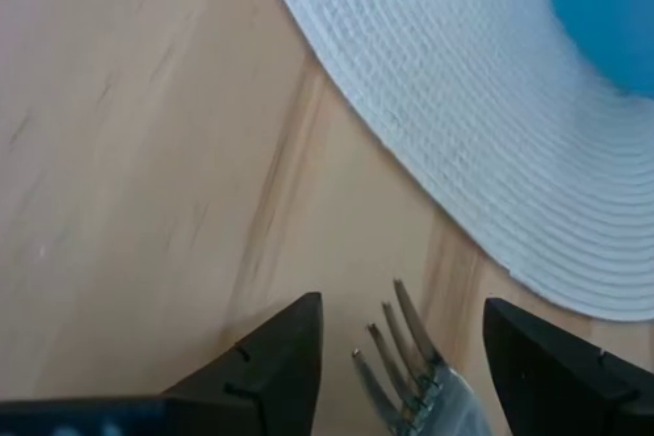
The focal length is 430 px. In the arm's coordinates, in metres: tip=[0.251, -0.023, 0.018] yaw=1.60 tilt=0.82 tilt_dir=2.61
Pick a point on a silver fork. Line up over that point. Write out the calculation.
Silver fork: pixel (437, 426)
Spot straight below the gripper: (371, 326)
Error right in the image ≈ 0.024 m
Error up in the image ≈ -0.029 m
Image right, in the arm's axes = (cos(yaw), sin(yaw)) = (cos(1.60), sin(1.60)) = (-0.029, 1.000)
Image up, in the arm's axes = (-sin(yaw), cos(yaw)) = (-1.000, -0.029)
Move = error right * image right + error up * image up = 0.024 * (-0.029, 1.000) + (-0.029) * (-1.000, -0.029) = (0.028, 0.025) m
New position = tip + move = (0.251, -0.023) + (0.028, 0.025) = (0.279, 0.002) m
Distance to move = sqrt(0.028^2 + 0.025^2) = 0.038 m
Lined up already (within 0.02 m)? 0.038 >= 0.02, so no
